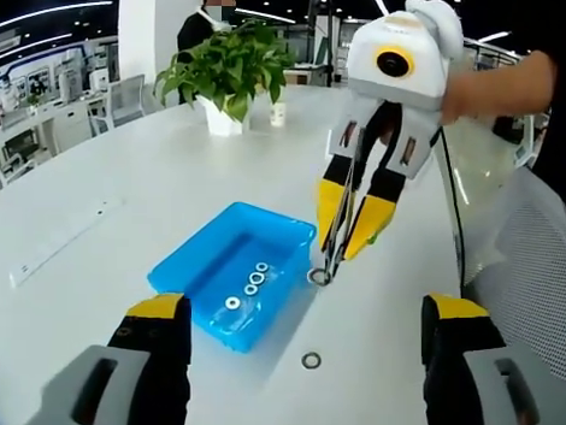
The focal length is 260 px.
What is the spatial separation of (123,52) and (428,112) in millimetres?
3992

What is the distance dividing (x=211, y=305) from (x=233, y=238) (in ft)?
0.348

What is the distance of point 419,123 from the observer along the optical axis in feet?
0.533

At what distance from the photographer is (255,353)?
22.1 cm

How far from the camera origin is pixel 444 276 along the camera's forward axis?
283mm

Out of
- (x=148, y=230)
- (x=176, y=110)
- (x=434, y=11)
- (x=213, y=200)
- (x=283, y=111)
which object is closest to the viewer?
(x=434, y=11)

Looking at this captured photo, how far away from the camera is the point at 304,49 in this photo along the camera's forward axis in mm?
5058

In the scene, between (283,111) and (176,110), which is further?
(176,110)

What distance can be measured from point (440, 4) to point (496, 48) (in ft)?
21.782

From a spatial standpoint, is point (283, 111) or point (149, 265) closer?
point (149, 265)

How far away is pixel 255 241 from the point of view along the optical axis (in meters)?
0.352

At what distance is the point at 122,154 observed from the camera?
63.2 cm

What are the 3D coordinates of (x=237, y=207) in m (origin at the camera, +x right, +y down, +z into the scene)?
(-0.061, -0.006, 0.341)

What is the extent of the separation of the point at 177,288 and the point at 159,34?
328.0cm

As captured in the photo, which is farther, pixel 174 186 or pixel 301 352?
pixel 174 186

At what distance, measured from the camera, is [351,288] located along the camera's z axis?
11.20 inches

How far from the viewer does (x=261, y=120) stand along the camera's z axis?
33.84 inches

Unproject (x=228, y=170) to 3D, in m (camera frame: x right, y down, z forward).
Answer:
(-0.119, -0.089, 0.537)

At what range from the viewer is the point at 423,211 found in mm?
406

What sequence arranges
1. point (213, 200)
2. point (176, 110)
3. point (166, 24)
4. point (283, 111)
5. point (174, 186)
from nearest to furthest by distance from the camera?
1. point (213, 200)
2. point (174, 186)
3. point (283, 111)
4. point (176, 110)
5. point (166, 24)

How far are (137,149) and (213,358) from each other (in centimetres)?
65.9

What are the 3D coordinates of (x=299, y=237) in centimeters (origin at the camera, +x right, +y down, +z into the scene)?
(2.0, 3.1, 31.2)

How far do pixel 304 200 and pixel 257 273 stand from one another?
0.601 feet
